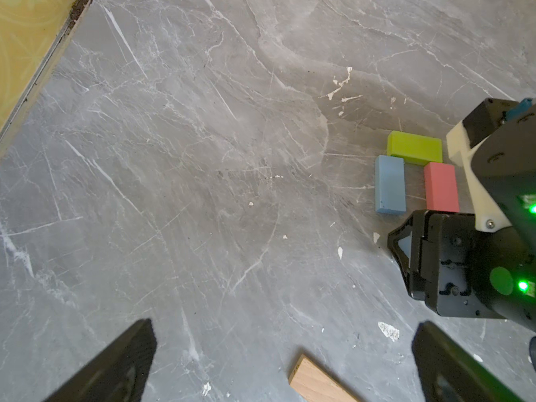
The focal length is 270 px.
If I slice the image with a vertical cut through the gripper, which piece, left or right, would contain the green block near <418, 149>?
Answer: right
Using clock directions with 12 straight ahead, is the green block near <418, 149> nearer 3 o'clock or 9 o'clock for someone behind the camera facing the same way?
Answer: 3 o'clock
